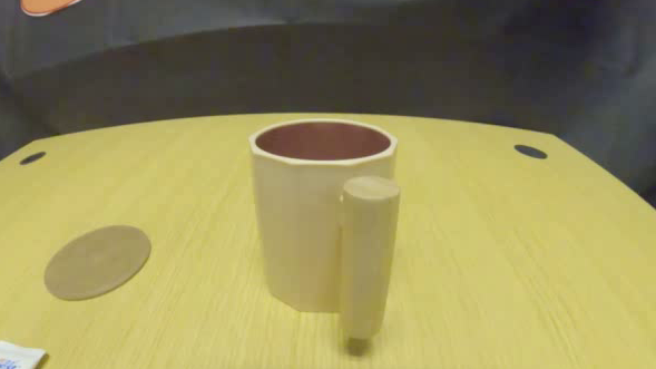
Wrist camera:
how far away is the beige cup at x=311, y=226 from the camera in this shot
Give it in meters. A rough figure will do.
Approximately 0.16 meters.
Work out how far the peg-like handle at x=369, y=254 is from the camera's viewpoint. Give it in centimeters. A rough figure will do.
13 centimeters or so.
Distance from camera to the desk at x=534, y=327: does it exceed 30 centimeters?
No
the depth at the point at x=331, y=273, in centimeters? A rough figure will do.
Around 17 centimeters.
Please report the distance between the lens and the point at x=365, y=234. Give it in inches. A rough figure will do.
About 5 inches.
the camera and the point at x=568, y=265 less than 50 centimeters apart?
Yes
